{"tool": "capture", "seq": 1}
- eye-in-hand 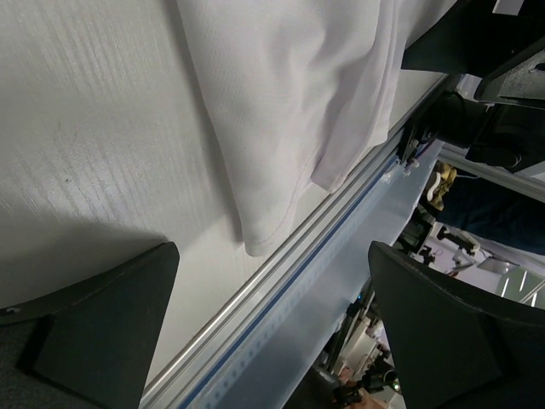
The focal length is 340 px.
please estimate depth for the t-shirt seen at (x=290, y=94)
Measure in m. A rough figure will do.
0.15 meters
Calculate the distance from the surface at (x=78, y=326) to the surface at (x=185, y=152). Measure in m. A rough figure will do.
0.07 meters
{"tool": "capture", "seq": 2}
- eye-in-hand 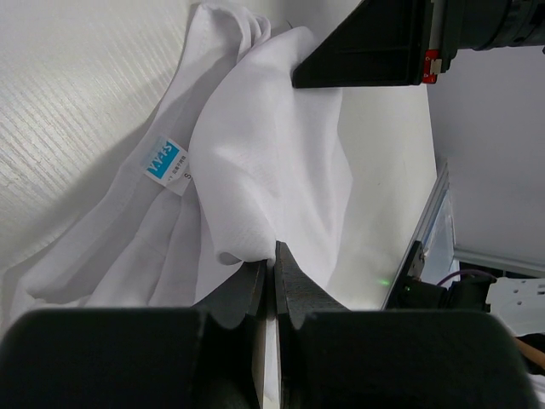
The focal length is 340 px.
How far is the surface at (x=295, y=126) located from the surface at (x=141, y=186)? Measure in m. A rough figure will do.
0.12 meters
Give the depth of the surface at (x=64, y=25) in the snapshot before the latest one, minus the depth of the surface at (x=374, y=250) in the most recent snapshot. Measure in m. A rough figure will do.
-0.38 meters
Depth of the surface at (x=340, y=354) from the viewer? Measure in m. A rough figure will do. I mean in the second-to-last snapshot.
0.93 meters
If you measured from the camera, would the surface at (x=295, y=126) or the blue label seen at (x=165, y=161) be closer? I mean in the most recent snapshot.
the blue label seen at (x=165, y=161)
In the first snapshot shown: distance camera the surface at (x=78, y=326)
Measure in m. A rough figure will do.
0.08 meters
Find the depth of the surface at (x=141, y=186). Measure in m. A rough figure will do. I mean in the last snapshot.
0.18 meters
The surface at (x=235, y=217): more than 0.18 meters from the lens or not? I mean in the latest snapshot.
no
